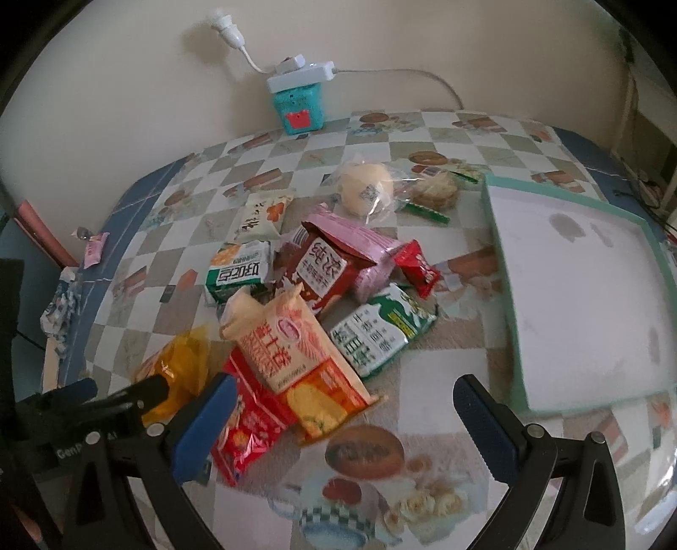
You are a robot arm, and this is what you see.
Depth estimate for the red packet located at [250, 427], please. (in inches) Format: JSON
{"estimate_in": 5.3}
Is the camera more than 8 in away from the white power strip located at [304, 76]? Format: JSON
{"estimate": true}
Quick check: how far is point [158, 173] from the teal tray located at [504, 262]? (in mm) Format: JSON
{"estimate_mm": 737}
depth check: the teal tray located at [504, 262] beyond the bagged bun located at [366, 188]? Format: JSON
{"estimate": false}
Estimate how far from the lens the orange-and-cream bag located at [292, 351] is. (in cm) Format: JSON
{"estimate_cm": 15.2}
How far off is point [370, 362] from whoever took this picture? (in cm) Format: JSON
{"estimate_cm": 16.0}
